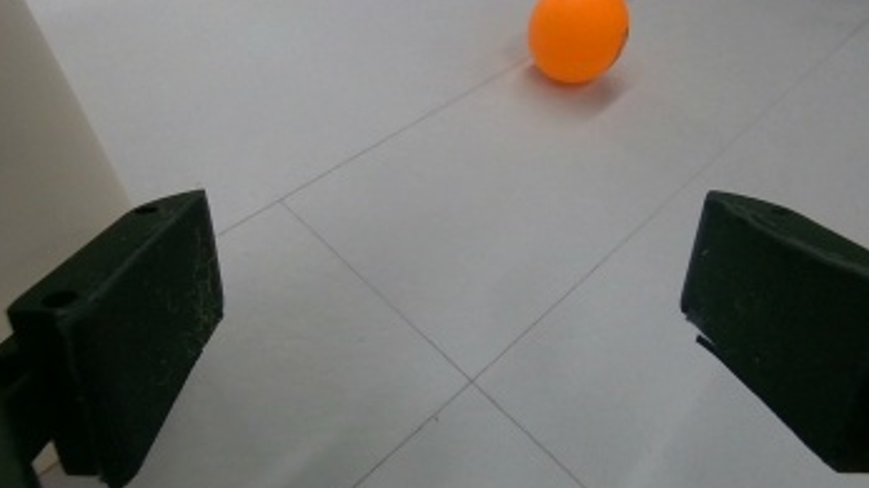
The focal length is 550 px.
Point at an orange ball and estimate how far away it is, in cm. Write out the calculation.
Location: (579, 21)
Endpoints: (529, 28), (627, 28)
Apparent span = 627 - 529 = 98 px
True span ≈ 3.7 cm
Distance = focal length × true span / apparent span = 550 × 3.7 / 98 = 20.8 cm
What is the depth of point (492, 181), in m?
0.196
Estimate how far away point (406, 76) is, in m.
0.235
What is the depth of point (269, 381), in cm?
14.6
